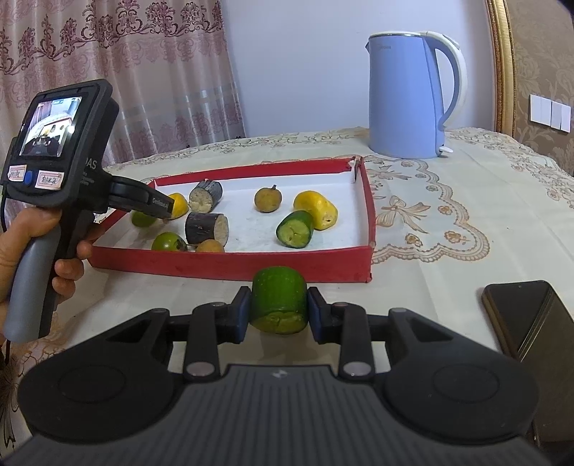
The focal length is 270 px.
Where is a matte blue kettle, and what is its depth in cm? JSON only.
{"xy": [407, 115], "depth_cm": 39.2}
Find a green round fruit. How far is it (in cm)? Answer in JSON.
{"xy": [278, 311], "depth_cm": 11.7}
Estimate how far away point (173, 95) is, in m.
1.08
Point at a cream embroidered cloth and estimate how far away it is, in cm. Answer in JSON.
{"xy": [477, 217], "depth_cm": 24.3}
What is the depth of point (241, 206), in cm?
33.7
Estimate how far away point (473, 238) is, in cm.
21.7
